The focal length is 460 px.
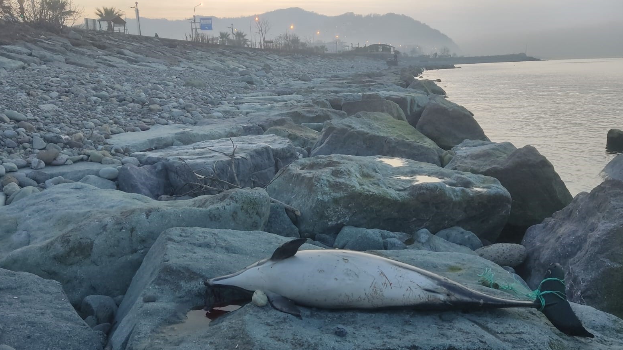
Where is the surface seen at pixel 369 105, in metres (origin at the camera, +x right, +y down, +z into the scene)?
(1.39, -1.67, 11.04)

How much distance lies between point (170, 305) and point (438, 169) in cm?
417

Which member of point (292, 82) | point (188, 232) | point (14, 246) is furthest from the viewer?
point (292, 82)

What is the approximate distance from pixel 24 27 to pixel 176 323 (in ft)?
58.0

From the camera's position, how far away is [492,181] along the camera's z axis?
18.4 ft

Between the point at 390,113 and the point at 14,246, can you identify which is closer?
the point at 14,246

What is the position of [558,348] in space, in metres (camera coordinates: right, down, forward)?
(1.29, 0.90, 2.40)

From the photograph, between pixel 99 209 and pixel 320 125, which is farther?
pixel 320 125

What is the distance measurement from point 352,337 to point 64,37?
58.5 feet

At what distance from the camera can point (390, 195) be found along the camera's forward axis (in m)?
4.82

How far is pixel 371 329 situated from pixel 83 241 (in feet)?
7.51

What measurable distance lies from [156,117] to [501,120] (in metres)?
13.1

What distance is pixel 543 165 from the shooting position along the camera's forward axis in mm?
6112

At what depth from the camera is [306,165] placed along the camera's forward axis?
18.1 ft

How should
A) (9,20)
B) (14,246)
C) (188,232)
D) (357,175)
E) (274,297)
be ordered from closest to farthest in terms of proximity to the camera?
(274,297), (188,232), (14,246), (357,175), (9,20)

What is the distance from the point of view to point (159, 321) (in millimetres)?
2523

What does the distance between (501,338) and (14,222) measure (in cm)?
423

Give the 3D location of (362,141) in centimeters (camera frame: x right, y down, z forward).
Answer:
(84, -56, 758)

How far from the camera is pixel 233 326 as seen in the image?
240 centimetres

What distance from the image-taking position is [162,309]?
2.62 metres

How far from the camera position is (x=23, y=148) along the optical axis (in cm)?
659

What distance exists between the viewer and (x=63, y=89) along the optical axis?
9.52 meters

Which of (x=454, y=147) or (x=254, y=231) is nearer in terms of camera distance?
(x=254, y=231)
